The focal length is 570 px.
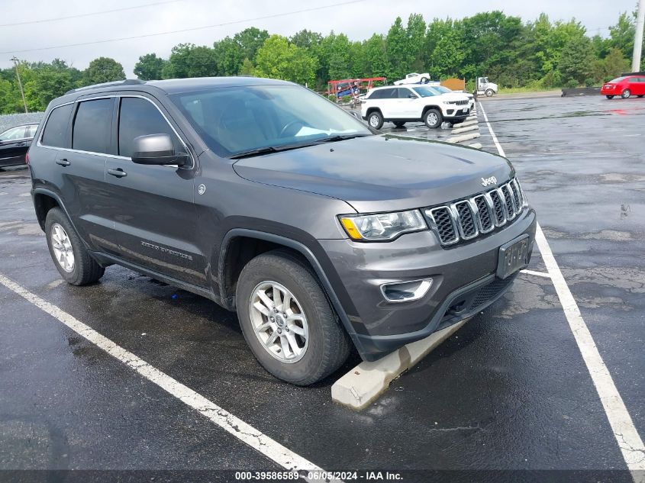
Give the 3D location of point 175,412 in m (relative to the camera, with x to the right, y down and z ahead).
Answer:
(-0.88, 1.03, 3.40)

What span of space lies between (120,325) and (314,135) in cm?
230

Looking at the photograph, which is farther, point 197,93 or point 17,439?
point 197,93

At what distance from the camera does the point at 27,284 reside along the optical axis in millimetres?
6066

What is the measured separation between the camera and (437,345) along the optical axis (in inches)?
158

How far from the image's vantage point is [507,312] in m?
4.51

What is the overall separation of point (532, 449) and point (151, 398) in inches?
88.9

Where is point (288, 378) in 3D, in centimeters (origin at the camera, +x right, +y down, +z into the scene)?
(-22, 87, 356)

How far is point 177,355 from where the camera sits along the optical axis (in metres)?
4.15

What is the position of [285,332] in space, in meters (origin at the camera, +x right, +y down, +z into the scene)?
(-0.23, 0.57, 3.52)

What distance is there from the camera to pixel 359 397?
327 centimetres

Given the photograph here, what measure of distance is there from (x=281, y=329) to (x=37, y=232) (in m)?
6.74

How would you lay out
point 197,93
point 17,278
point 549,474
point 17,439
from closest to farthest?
point 549,474, point 17,439, point 197,93, point 17,278

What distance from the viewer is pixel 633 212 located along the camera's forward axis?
7238 millimetres

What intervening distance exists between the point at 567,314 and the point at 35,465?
374 centimetres

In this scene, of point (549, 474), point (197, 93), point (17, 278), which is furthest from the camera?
point (17, 278)

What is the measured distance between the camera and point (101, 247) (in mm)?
5012

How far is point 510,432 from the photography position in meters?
3.01

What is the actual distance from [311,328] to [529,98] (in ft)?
163

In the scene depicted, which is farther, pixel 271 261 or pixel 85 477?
pixel 271 261

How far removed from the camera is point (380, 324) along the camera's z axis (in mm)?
3061

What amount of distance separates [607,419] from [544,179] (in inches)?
300
